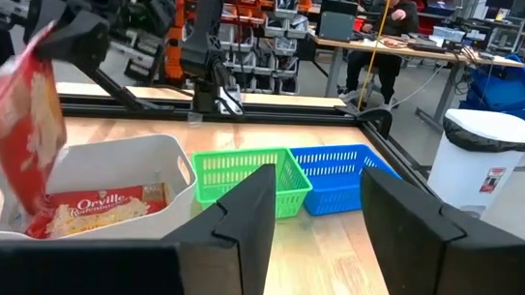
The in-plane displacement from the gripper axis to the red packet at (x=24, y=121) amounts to 9.1 in to the left and 1.3 in down.
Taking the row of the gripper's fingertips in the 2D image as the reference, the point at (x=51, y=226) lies below it.
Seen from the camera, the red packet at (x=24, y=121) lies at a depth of 10.1 in.
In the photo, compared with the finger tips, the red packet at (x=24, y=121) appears higher.
